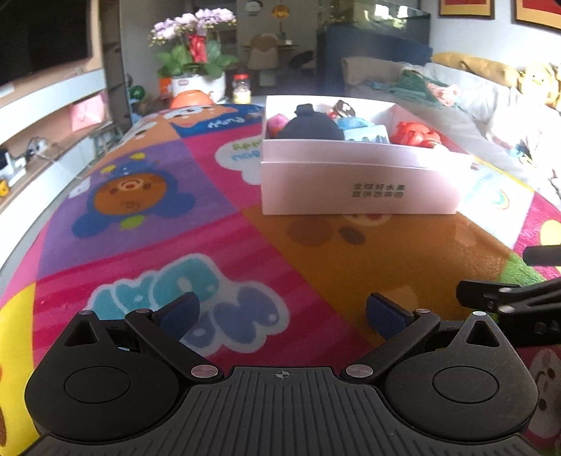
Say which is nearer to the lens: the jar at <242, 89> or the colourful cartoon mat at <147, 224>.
It looks like the colourful cartoon mat is nearer.

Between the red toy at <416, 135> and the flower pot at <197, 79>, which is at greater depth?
It's the flower pot.

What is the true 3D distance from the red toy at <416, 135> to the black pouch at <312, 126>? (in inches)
Close to 4.2 inches.

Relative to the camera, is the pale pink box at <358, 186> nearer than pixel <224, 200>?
yes

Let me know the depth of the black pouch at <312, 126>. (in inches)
8.6 inches or so.

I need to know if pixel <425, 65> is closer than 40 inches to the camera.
no

